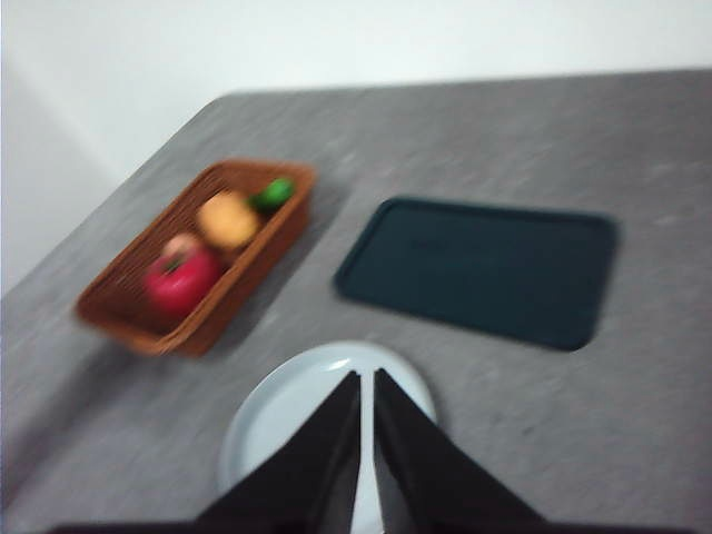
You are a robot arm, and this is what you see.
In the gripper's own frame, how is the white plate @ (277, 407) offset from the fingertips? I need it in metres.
Shift 0.082 m to the left, 0.221 m down and 0.284 m forward.
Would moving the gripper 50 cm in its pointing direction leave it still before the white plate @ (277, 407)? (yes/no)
No.
